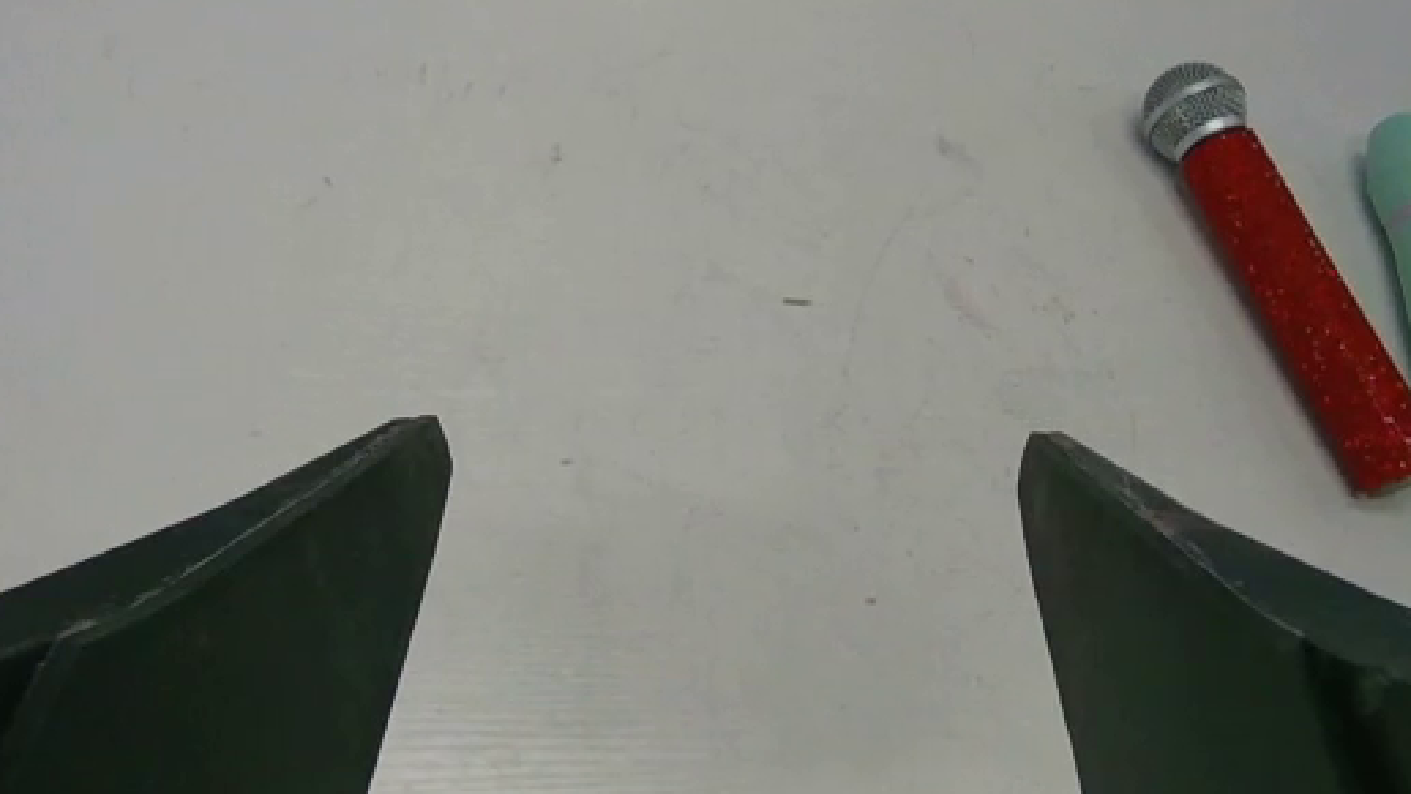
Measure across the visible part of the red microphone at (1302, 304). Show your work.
True size ≈ 22.1 cm
Edges: (1171, 72), (1402, 481)
Apparent size = √((1402 − 1171)² + (481 − 72)²) = 470 px
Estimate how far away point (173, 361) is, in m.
0.39
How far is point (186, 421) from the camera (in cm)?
37.7
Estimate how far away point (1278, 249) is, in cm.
50.0
